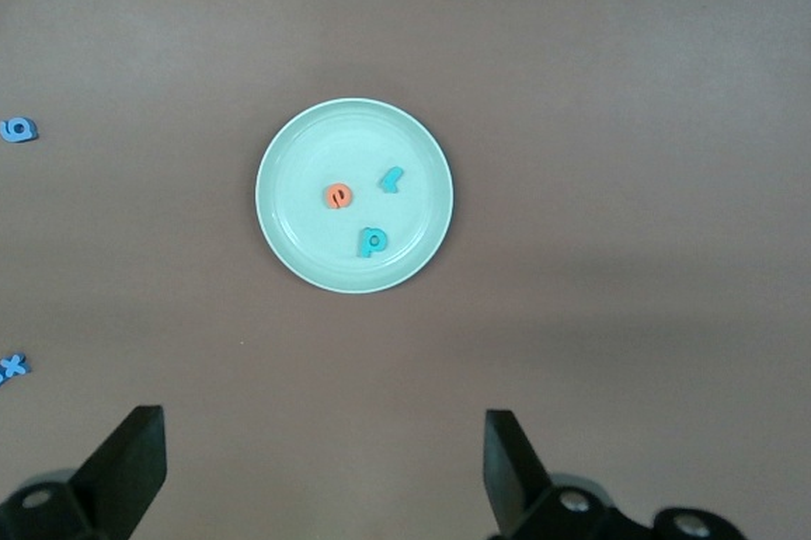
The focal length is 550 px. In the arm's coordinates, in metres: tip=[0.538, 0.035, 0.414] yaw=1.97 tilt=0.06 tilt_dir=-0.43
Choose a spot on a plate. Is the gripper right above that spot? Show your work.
Plate: pixel (354, 180)
Where the gripper would land: (368, 219)
Gap right in the image ≈ -0.015 m
Gap up in the image ≈ 0.042 m
Image right, in the arm's axes = (cos(yaw), sin(yaw)) = (cos(1.97), sin(1.97)) = (-0.389, 0.921)
Image up, in the arm's axes = (-sin(yaw), cos(yaw)) = (-0.921, -0.389)
Move = gap right × image right + gap up × image up = -0.015 × (-0.389, 0.921) + 0.042 × (-0.921, -0.389) = (-0.033, -0.030) m
Target = tip + move = (0.538, 0.035) + (-0.033, -0.030) = (0.505, 0.005) m
Length of the move = √((-0.033)² + (-0.030)²) = 0.045 m
Lined up (within 0.02 m)? 0.045 ≥ 0.02, so no
